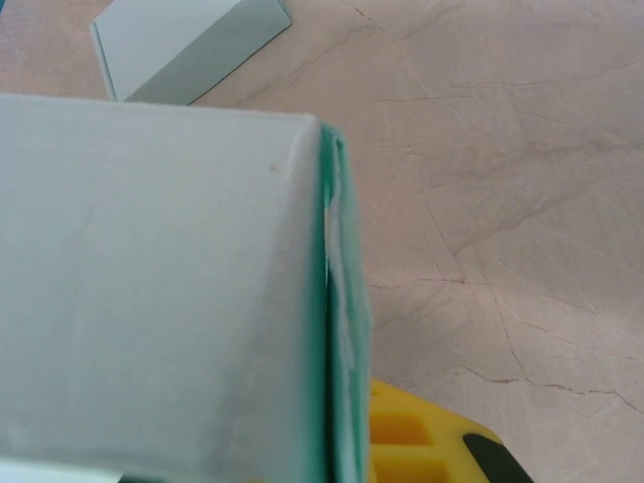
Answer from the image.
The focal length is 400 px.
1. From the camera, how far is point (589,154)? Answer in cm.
20.3 cm
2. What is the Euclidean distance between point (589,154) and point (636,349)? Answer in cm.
9.8 cm
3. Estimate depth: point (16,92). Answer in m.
0.452 m
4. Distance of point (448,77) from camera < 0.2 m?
No
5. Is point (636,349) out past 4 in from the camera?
Yes
